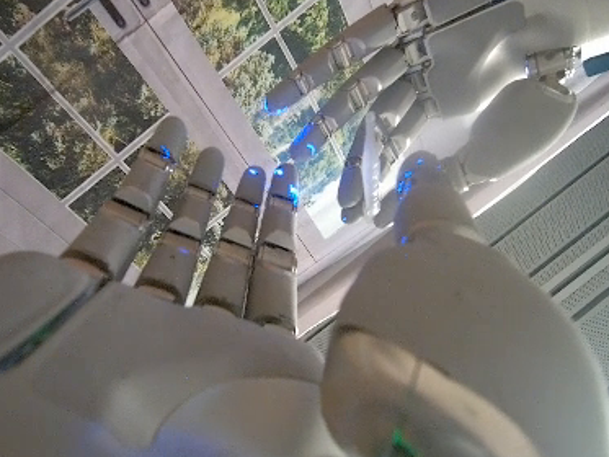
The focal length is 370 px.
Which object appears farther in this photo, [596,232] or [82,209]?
[596,232]

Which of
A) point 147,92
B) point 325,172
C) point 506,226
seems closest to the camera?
point 147,92

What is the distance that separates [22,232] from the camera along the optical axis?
57.3 centimetres

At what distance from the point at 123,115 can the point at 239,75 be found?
19.6 centimetres

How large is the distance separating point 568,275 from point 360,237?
103.4 centimetres

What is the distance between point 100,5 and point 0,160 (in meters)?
0.264

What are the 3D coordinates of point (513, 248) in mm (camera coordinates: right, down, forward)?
(843, 76, 1576)

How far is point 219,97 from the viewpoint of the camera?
601mm

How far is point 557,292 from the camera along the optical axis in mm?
1418

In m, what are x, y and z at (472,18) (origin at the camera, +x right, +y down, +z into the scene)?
(0.093, -0.109, 0.213)

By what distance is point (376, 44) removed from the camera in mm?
228

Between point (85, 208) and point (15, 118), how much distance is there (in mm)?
160

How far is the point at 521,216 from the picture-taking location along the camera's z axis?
1655mm

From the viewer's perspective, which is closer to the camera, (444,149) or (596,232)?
(444,149)

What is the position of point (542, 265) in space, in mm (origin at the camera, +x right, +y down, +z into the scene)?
(907, 130, 1497)

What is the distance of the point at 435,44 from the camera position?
8.91 inches

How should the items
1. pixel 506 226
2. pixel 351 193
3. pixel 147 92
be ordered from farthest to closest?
pixel 506 226
pixel 147 92
pixel 351 193

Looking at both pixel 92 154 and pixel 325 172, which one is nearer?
pixel 92 154

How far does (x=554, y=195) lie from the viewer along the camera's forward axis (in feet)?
5.443

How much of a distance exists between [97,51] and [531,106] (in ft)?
1.799

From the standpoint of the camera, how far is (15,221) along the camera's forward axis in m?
0.561

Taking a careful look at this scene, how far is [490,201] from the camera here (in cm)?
90.9

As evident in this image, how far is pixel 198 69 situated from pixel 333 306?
567 millimetres
